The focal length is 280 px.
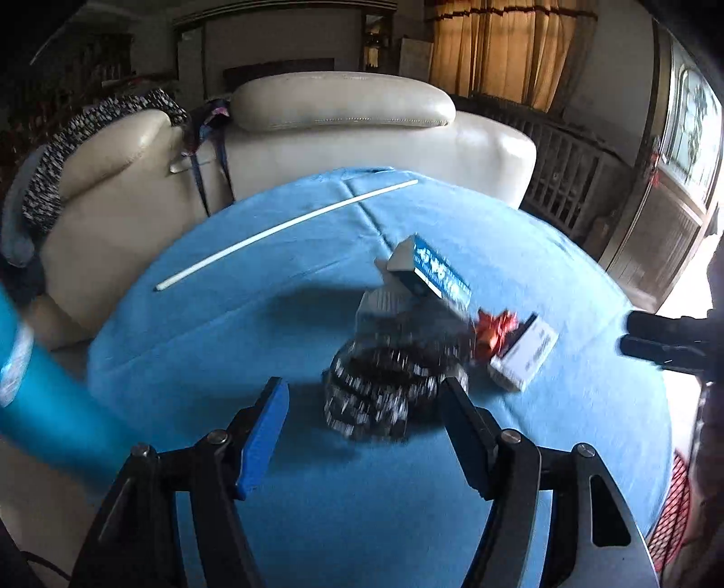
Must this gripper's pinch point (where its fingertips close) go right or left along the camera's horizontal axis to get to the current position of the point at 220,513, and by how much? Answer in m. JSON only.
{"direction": "left", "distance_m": 0.032}

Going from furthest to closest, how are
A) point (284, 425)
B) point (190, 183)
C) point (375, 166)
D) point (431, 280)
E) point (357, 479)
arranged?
point (375, 166) > point (190, 183) > point (431, 280) > point (284, 425) > point (357, 479)

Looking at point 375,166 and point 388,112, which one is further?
point 375,166

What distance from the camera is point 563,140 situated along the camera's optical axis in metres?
1.234

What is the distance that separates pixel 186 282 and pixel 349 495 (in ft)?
1.049

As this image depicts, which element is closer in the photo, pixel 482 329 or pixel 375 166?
pixel 482 329

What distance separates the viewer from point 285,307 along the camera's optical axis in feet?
0.980

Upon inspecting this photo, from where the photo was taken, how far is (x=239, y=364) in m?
0.246

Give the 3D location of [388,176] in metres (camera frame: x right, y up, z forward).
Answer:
(0.063, 0.309, 0.584)

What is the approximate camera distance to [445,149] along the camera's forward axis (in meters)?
0.595

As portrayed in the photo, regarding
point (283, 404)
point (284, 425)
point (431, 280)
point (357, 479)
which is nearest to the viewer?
point (283, 404)

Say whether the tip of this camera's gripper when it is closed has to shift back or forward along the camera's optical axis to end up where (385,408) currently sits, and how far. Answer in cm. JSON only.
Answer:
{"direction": "forward", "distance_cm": 5.1}

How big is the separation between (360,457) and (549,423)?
18.8 centimetres

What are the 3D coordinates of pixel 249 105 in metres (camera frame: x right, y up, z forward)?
(-0.226, 0.414, 0.414)

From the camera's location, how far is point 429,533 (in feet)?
0.501

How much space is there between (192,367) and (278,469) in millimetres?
136

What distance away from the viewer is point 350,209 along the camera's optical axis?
46.4 cm

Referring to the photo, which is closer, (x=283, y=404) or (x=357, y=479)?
(x=283, y=404)

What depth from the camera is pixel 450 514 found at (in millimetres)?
163

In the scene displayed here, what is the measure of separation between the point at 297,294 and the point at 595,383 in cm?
38.2

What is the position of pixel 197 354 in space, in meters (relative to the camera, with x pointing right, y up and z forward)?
(-0.169, -0.045, 0.248)

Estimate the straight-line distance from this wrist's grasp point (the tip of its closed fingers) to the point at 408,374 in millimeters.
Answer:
68

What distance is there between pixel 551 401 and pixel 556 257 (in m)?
0.328

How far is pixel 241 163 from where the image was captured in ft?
1.632

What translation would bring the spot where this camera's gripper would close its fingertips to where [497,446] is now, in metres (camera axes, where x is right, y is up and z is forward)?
(0.041, -0.006, -0.061)

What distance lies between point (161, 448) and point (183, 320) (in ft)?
0.500

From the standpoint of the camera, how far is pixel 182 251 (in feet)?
1.209
